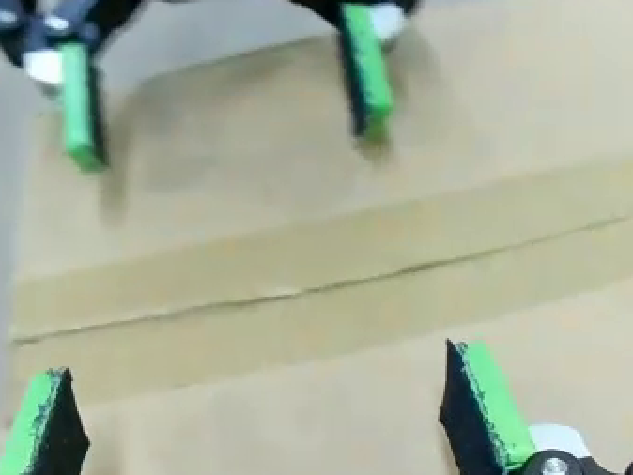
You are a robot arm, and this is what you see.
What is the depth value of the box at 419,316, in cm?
19.2cm.
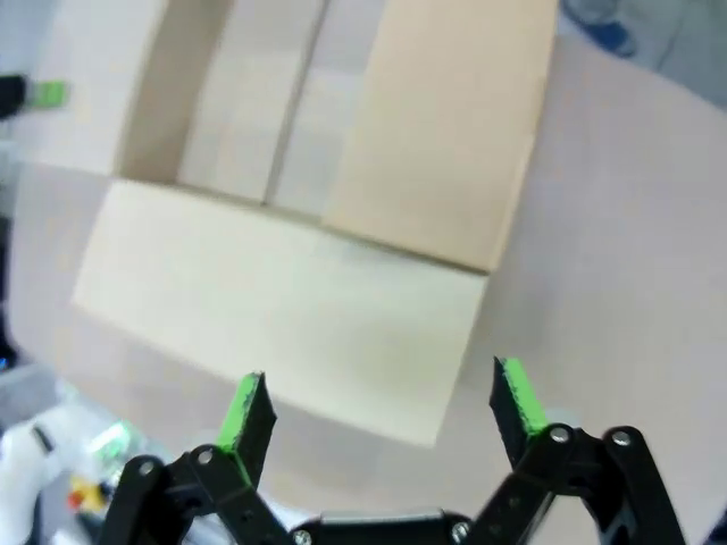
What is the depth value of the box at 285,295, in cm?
29.9cm.
